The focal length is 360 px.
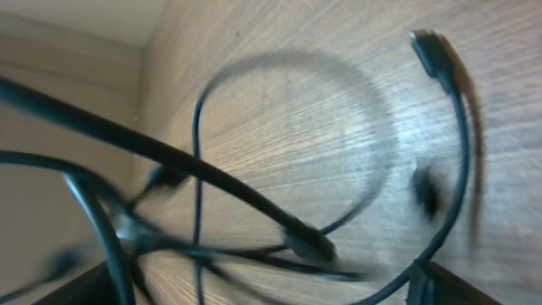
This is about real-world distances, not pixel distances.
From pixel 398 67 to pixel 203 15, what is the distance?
1.255 ft

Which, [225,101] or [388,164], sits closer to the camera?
[388,164]

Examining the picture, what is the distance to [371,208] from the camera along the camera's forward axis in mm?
204

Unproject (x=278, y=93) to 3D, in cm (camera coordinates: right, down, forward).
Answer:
(0.7, -5.0, 30.7)

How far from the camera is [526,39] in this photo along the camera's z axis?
0.467 ft

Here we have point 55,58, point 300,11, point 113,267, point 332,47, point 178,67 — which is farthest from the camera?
point 55,58

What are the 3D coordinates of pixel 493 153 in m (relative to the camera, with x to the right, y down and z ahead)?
(0.093, 0.000, 0.149)

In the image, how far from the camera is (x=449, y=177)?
0.165 metres

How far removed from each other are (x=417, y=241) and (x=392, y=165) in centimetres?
4.1

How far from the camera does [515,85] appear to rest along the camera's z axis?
14.4cm

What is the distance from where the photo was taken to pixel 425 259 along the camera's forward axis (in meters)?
0.171

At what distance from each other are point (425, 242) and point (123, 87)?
83.9 centimetres

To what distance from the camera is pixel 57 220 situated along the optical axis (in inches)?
30.05

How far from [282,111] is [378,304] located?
0.536 feet

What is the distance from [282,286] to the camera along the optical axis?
27.0cm

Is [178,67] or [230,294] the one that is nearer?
[230,294]

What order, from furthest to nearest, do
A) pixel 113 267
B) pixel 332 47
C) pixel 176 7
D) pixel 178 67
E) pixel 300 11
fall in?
pixel 176 7, pixel 178 67, pixel 300 11, pixel 332 47, pixel 113 267

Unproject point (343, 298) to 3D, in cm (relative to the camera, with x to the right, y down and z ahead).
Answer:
(4.3, 8.6, 21.4)

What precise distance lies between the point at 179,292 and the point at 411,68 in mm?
399

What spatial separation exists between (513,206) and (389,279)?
73mm

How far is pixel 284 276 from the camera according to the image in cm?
26.9

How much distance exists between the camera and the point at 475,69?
16.0 cm
